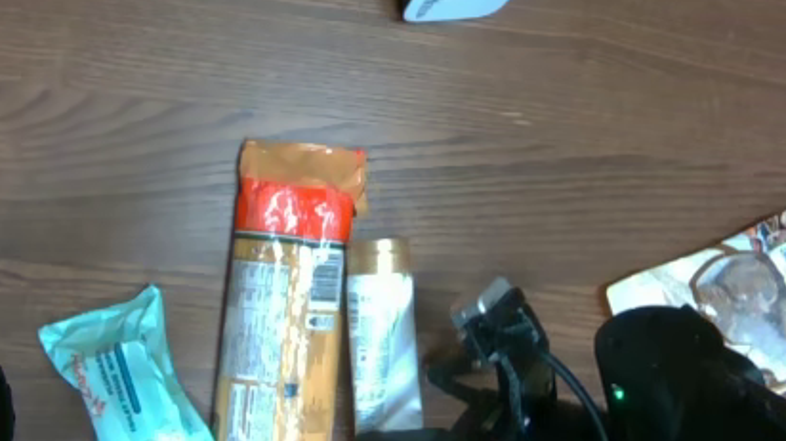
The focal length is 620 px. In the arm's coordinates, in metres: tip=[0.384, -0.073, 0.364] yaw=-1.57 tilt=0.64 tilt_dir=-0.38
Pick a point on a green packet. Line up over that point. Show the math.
Green packet: at (107, 348)
Spot straight below the gripper: (192, 288)
Gap right in the image ≈ -0.055 m
Gap up in the image ≈ -0.038 m
Image right, in the arm's axes = (cos(yaw), sin(yaw)) = (cos(-1.57), sin(-1.57)) = (0.001, -1.000)
Image up, in the arm's axes = (-sin(yaw), cos(yaw)) = (1.000, 0.001)
Move = gap right × image right + gap up × image up = -0.055 × (0.001, -1.000) + (-0.038) × (1.000, 0.001) = (-0.038, 0.055) m
Target = tip + move = (0.384, -0.073) + (-0.038, 0.055) = (0.346, -0.018) m
Distance to move = √((-0.038)² + 0.055²) = 0.067 m
Lined up before moving (within 0.02 m)? 0.067 ≥ 0.02, so no
